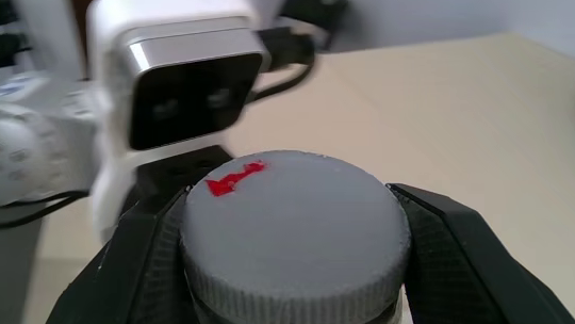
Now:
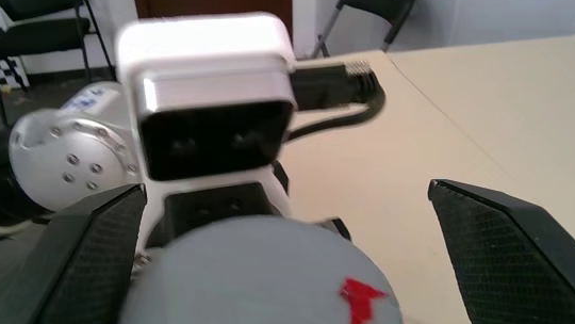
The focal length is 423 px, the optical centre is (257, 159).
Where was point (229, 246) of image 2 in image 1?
moved
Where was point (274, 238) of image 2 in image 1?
moved
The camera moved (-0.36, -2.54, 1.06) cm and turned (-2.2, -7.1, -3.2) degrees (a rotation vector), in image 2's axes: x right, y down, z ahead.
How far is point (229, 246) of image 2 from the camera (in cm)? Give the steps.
Match in image 1: it moved, so can't triangulate
Depth ≈ 8.4 cm
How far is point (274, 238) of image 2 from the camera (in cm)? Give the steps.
Match in image 1: it moved, so can't triangulate
Depth ≈ 8.5 cm
